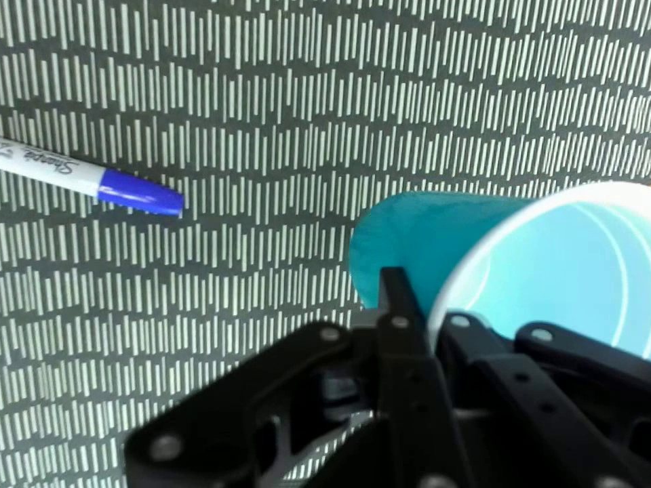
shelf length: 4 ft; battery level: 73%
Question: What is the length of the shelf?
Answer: The shelf is 4 ft long.

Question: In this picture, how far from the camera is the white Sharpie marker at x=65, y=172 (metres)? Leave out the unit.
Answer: 0.297

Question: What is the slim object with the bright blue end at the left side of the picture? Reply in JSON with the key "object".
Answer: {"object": "Sharpie marker"}

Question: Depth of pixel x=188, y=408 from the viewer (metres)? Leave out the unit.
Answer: 0.094

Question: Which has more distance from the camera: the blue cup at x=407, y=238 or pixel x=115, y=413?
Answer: pixel x=115, y=413

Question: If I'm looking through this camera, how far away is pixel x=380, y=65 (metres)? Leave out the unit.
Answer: 0.334

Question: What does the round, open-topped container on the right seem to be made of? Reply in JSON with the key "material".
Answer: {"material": "plastic"}

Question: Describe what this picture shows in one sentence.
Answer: A black robotic gripper is at a teal cup with a white rim, with a blue-capped white marker lying nearby on a dark surface covered in short pale dashes.

